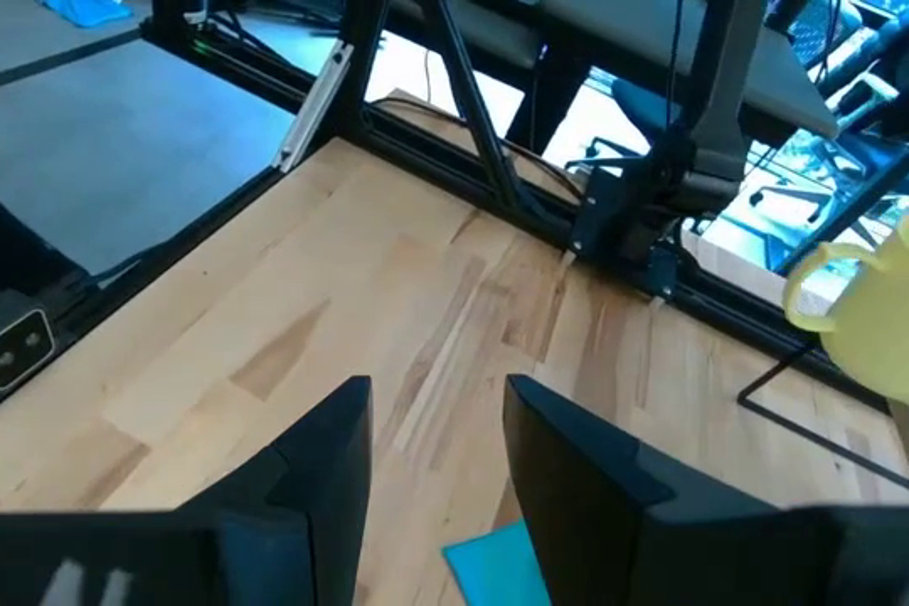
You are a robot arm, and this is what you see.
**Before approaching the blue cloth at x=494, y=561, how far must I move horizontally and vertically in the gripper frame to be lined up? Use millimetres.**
To center the blue cloth at x=494, y=561 on the tool axis, the gripper moves 55 millimetres to the right and 230 millimetres down.

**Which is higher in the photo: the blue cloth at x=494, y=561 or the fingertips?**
The fingertips are higher in the photo.

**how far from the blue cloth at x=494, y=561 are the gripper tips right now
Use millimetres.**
Around 297 millimetres, I'd say.

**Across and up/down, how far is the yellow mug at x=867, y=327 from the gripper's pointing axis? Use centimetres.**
Go 25.9 centimetres to the right and 6.4 centimetres down.

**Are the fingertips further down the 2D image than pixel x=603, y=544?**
No.

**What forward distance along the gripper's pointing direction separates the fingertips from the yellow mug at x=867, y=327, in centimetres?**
Estimated 18.7 centimetres.

